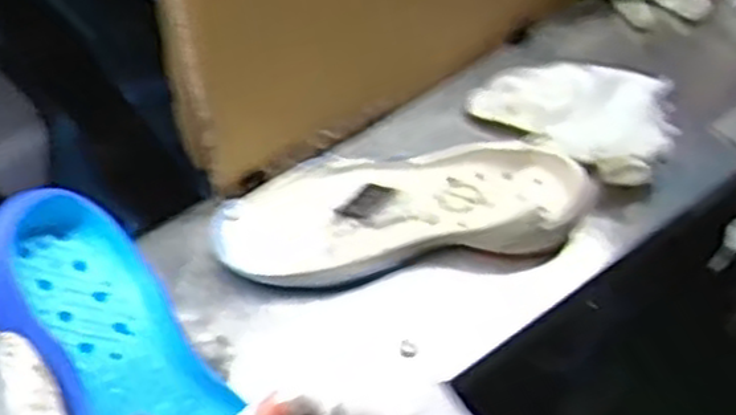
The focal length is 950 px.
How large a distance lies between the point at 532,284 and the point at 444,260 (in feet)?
0.296

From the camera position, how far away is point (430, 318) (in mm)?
763

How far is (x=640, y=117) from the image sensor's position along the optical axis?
82.0 centimetres

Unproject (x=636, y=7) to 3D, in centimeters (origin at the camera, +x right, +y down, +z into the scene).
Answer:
(25.8, -19.3, 95.5)

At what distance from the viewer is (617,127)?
83.9 centimetres

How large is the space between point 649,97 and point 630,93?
0.017m

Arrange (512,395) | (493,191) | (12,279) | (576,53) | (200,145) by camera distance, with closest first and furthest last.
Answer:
(12,279) → (200,145) → (493,191) → (576,53) → (512,395)

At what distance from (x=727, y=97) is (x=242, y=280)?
497 millimetres

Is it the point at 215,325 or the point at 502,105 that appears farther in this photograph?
the point at 502,105

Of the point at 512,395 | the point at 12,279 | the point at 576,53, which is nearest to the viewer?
the point at 12,279

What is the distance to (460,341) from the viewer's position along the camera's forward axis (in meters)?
0.772

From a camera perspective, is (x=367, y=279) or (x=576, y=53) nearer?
(x=367, y=279)

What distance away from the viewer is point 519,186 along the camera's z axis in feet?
2.575

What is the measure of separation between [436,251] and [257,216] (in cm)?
14.3

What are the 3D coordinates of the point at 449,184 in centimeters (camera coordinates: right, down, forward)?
(6.5, -1.8, 78.1)

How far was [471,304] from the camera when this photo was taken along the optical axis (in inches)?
30.80

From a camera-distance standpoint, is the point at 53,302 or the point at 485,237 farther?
the point at 485,237

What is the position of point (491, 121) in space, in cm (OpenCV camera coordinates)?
(10.6, -7.4, 84.0)

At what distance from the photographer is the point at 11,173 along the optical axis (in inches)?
32.56

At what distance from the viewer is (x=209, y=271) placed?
0.743m

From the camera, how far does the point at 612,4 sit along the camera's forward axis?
3.159 feet

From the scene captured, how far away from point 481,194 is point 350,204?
0.104 m

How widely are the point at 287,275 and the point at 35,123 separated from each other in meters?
0.304
